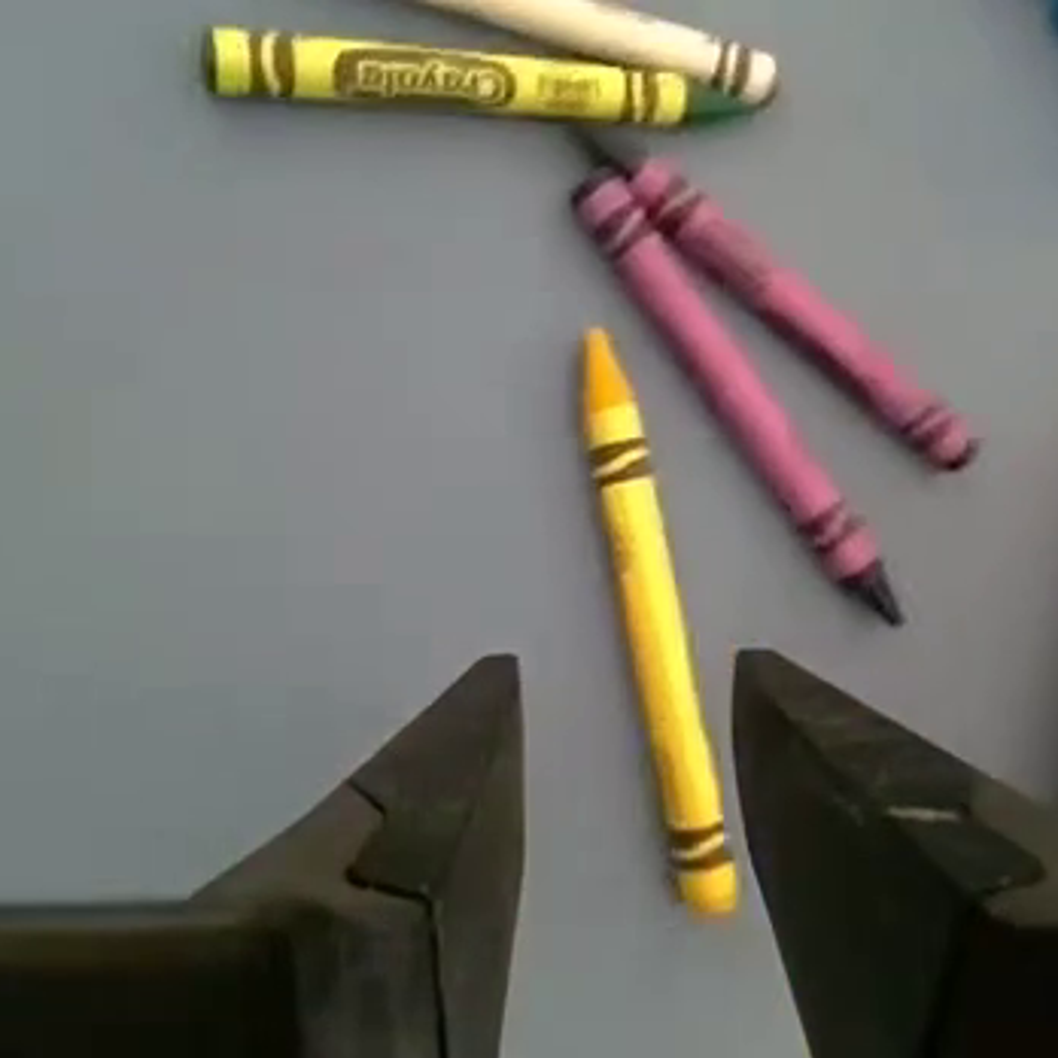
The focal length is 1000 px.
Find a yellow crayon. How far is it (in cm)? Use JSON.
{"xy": [612, 427], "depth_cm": 15.5}
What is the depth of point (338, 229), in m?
0.15
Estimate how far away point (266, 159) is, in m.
0.15
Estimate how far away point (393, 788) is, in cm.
7.2
